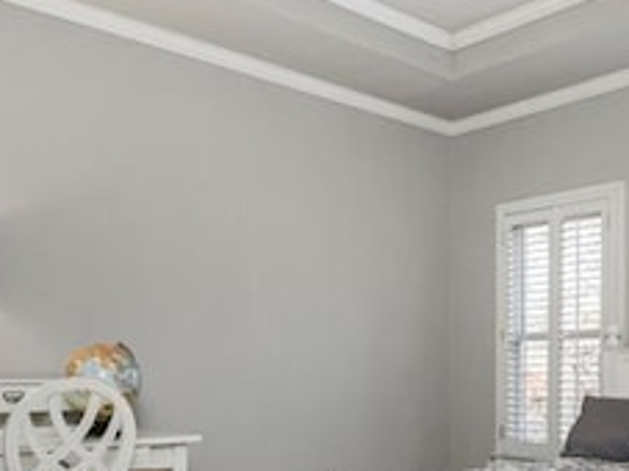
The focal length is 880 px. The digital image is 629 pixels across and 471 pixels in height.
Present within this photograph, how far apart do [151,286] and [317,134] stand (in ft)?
4.44

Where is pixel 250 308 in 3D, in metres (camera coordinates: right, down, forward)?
(-0.32, 0.40, 4.79)

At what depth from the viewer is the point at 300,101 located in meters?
5.13

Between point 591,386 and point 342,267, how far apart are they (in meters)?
1.59

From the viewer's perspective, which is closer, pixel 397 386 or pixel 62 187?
pixel 62 187

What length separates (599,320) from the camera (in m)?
4.72

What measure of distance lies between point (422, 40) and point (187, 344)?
79.8 inches

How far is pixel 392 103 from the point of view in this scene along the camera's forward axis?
5.48m

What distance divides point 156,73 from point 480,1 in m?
1.63

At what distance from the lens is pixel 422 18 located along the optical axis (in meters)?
4.72

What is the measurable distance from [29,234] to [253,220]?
46.1 inches

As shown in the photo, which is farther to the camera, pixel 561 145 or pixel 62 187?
pixel 561 145

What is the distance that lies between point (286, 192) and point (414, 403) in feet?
5.01

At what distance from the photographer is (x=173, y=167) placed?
4.63 meters

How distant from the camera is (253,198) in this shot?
4884mm

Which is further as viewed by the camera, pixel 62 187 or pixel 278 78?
pixel 278 78

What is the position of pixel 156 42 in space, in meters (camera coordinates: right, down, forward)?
(-0.72, -0.91, 4.62)

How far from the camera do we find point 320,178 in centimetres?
516

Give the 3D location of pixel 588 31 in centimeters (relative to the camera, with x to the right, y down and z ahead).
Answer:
(134, -98, 424)

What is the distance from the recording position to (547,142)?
5.17m

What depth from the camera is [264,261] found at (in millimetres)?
4878
